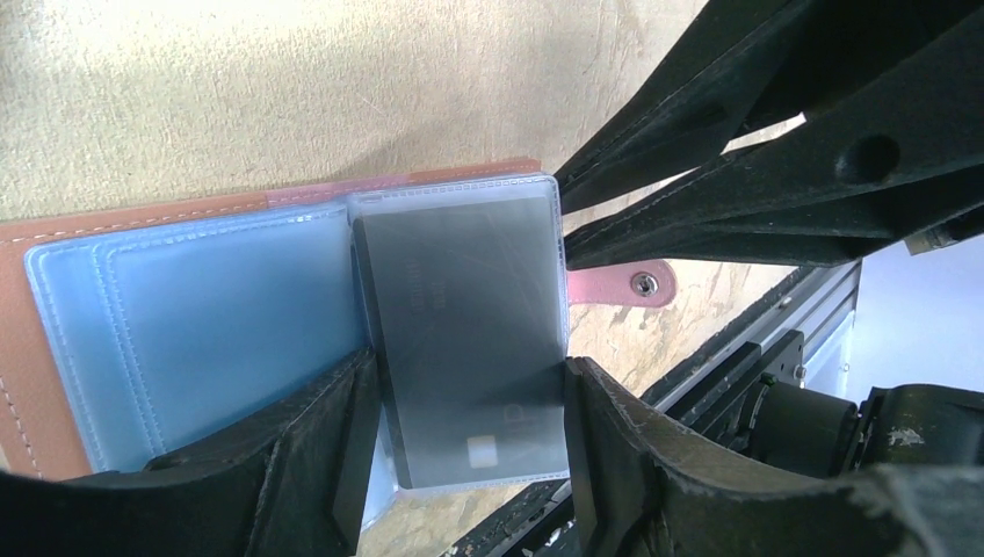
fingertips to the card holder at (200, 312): 7.2 cm.
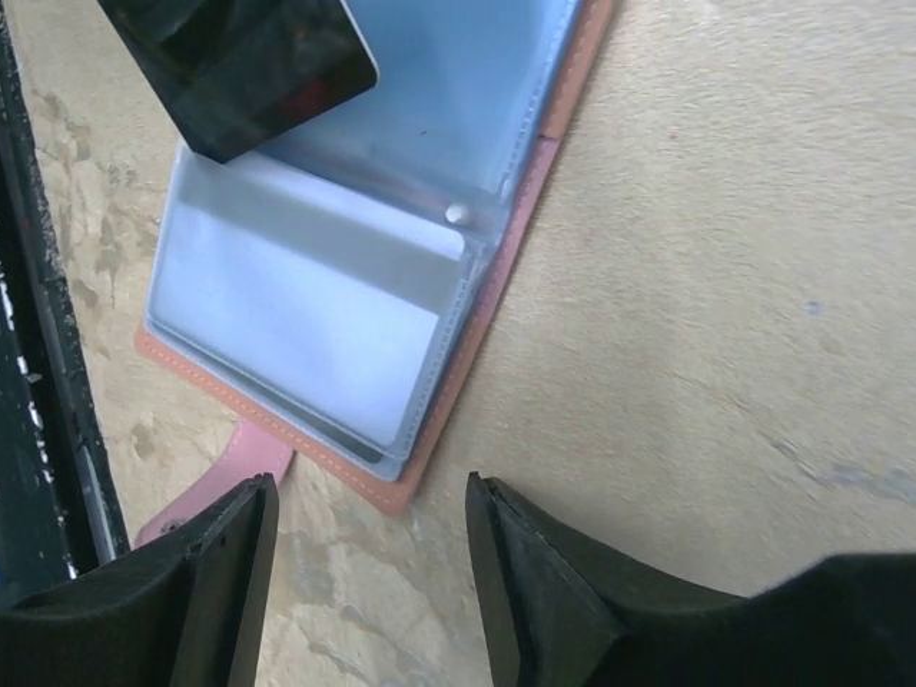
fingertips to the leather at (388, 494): 2.1 cm.
